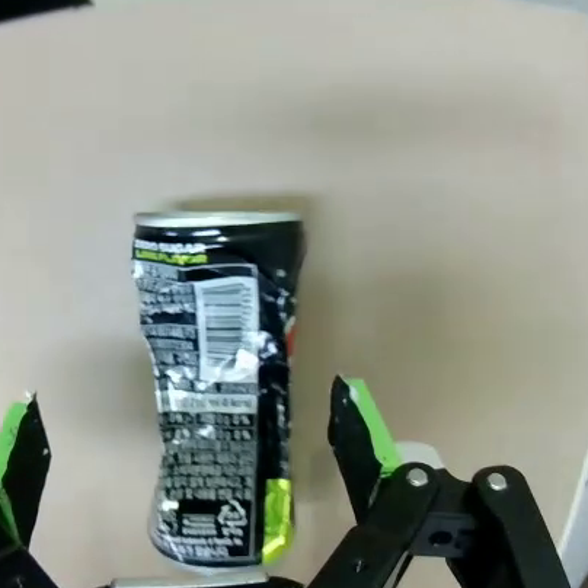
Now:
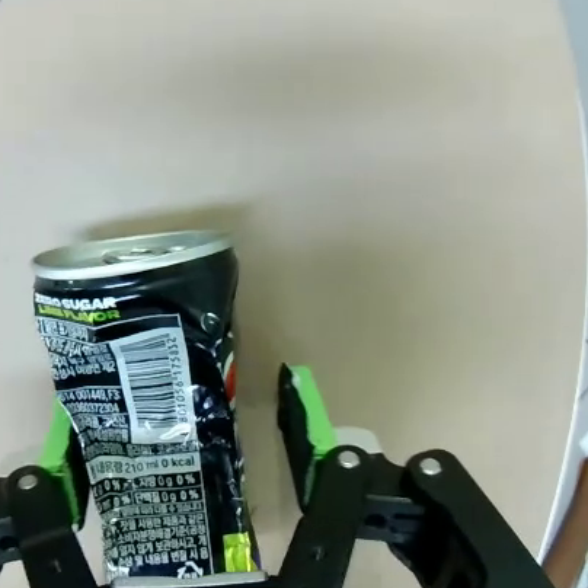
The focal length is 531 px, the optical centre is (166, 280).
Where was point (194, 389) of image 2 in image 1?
[259, 335]
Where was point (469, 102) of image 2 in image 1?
[514, 130]
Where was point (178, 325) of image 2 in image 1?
[253, 275]
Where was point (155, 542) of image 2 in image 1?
[205, 477]
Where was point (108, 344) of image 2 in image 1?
[193, 285]
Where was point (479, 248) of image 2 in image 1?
[513, 259]
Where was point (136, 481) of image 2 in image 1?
[197, 416]
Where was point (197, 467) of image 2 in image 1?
[252, 410]
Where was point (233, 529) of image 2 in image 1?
[277, 473]
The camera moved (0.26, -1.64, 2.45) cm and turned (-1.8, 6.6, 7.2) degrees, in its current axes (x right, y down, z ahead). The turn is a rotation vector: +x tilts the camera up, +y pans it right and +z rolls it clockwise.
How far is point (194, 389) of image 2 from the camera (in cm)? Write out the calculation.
In image 1: (259, 335)
Lens distortion: small
With the camera's turn undone = (259, 335) rotated by (1.8, -6.6, -7.2) degrees = (202, 309)
Disparity in y = 309 - 389 = -80 px
Pixels from centre = 309 - 280 = 29 px
Depth = (focal length * move down - pixels from centre * move ahead) / disparity = (531 * (-1.64) - 29 * 2.45) / (-80) = (-870.84 - 71.05) / (-80) = -941.89 / (-80) = 11.8 cm
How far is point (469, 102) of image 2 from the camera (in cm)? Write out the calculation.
In image 1: (514, 130)
Lens distortion: too large to triangulate
Depth by eye ~ 13.7 cm
